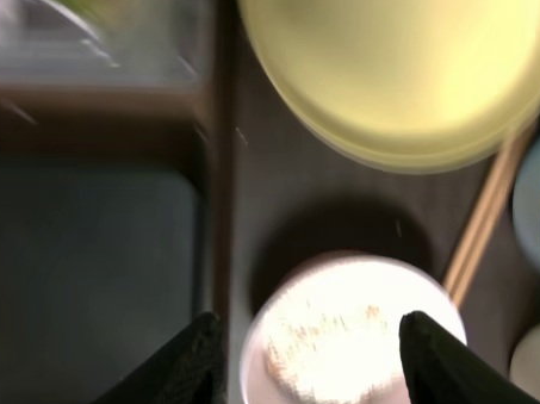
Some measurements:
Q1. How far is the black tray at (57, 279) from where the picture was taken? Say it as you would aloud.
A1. Two hundred fifteen millimetres

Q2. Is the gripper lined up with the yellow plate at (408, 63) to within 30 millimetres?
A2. Nope

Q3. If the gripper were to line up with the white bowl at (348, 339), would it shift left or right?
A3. Right

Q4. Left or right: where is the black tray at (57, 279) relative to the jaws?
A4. Left

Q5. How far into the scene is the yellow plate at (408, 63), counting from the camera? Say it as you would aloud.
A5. Two hundred twenty-three millimetres

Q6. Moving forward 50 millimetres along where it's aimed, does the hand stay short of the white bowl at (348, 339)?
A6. Yep

